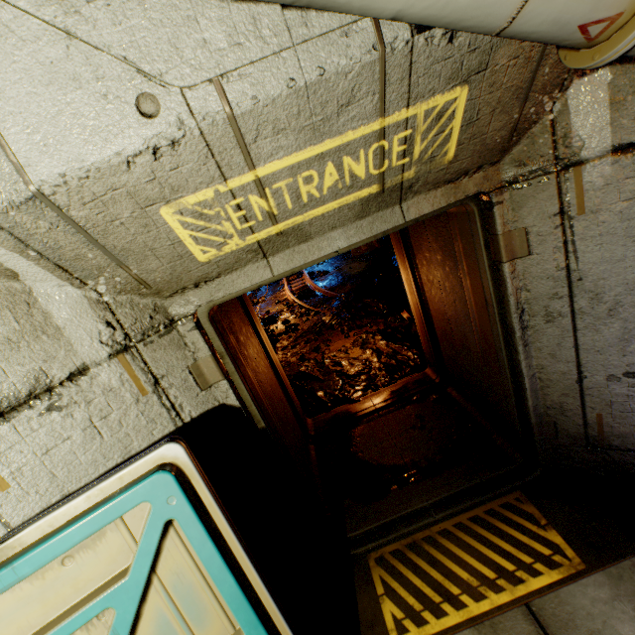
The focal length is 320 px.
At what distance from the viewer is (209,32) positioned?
1086 millimetres

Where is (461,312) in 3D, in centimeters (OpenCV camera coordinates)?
(133, -5, 294)

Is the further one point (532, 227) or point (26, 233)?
point (532, 227)

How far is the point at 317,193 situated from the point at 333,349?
183 inches

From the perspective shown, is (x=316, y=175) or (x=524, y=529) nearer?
(x=316, y=175)

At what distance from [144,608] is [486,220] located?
2.74 m

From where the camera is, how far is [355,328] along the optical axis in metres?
6.50

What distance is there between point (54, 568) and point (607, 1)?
2759 millimetres

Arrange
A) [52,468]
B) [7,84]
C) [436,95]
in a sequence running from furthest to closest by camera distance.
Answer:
[52,468] → [436,95] → [7,84]

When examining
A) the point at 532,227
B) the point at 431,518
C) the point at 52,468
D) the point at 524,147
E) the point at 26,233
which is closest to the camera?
the point at 26,233

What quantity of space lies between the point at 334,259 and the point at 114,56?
43.0ft

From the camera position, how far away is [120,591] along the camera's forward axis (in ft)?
4.24

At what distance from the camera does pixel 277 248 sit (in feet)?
5.98

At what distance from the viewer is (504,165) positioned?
1.88 meters

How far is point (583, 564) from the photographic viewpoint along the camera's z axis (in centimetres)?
213

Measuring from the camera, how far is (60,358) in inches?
60.4

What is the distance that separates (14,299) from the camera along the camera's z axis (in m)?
1.43

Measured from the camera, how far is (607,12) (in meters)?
0.96

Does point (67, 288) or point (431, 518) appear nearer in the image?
point (67, 288)

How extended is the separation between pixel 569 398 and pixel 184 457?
8.63ft

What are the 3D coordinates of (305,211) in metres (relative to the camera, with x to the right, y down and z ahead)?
(-0.07, -0.56, 1.67)

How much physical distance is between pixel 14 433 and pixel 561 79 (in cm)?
306

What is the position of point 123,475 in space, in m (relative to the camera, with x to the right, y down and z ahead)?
(-0.87, 0.71, 1.42)
